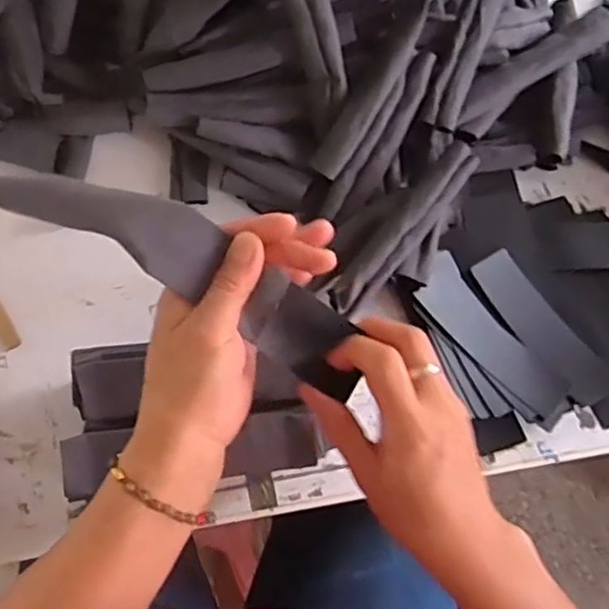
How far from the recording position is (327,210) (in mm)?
611

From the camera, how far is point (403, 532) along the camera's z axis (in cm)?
37.9

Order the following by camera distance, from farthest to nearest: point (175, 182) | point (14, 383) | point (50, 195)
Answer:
point (175, 182) > point (14, 383) > point (50, 195)

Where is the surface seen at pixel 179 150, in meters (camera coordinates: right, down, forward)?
(-0.128, -0.153, 0.623)

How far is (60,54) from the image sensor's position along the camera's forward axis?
1.946ft

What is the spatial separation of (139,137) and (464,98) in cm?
30.7

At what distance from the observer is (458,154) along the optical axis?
0.596 meters

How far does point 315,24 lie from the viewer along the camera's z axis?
52.4cm

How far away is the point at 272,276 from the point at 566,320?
0.367 meters

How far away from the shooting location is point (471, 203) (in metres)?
0.655

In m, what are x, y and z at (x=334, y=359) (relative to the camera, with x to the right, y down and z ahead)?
(0.014, 0.031, 0.387)

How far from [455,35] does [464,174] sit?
0.126 m

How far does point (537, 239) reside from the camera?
0.663 meters

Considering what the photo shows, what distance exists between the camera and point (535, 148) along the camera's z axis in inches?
25.63

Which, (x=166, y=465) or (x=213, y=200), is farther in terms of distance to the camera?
(x=213, y=200)

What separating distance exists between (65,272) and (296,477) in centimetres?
27.1

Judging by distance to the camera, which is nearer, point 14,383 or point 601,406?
point 14,383

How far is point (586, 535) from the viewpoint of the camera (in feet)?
4.502

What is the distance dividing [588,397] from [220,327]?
39.6cm

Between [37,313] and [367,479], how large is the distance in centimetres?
33.0

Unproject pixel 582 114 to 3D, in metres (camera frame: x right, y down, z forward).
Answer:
(0.285, -0.203, 0.729)

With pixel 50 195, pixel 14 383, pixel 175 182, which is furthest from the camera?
pixel 175 182

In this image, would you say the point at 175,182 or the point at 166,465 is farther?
the point at 175,182
